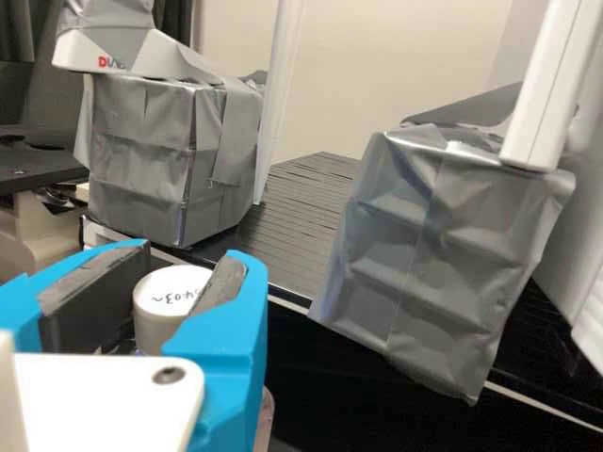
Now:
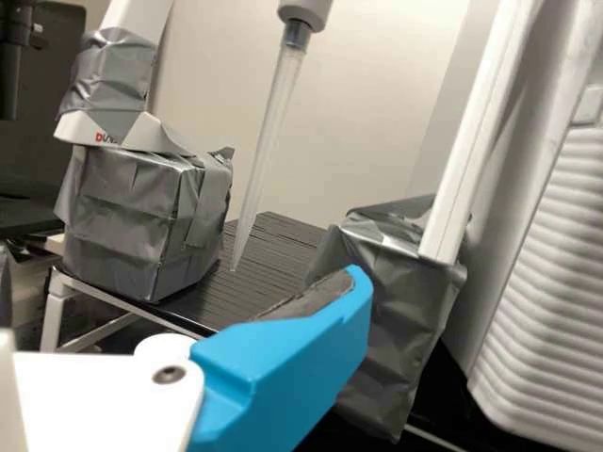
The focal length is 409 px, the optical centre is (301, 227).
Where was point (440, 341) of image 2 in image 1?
[532, 277]
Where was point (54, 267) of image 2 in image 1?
[84, 216]
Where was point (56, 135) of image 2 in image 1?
[54, 62]
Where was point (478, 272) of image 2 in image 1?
[587, 187]
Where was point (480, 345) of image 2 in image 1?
[591, 281]
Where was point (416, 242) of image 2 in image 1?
[496, 149]
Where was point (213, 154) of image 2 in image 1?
[244, 80]
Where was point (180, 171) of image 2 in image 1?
[192, 91]
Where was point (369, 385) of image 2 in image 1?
[435, 336]
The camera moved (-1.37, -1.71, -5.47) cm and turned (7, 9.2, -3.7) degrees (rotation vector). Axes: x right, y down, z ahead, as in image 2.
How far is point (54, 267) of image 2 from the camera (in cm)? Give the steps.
Same point in image 1: (84, 216)
Lens distortion: small
Corrected for the turn = (84, 216) rotated by (-7, -9.2, 3.7) degrees = (-10, 250)
Shift in x = -10 - 54 = -64 px
Pixels from centre = -10 - 301 = -311 px
Depth = (focal length × move right - pixels from centre × move ahead) / shift = (409 × (-1.37) - (-311) × (-5.47)) / (-64) = (-560.33 - 1701.17) / (-64) = -2261.5 / (-64) = 35.3 cm
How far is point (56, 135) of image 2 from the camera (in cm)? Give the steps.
Same point in image 1: (54, 62)
Lens distortion: small
Corrected for the turn = (54, 62) rotated by (-7, -9.2, 3.7) degrees = (-20, 84)
Shift in x = -20 - 56 = -76 px
Pixels from centre = -20 - 301 = -321 px
Depth = (focal length × move right - pixels from centre × move ahead) / shift = (409 × (-1.37) - (-321) × (-5.47)) / (-76) = (-560.33 - 1755.87) / (-76) = -2316.2 / (-76) = 30.5 cm
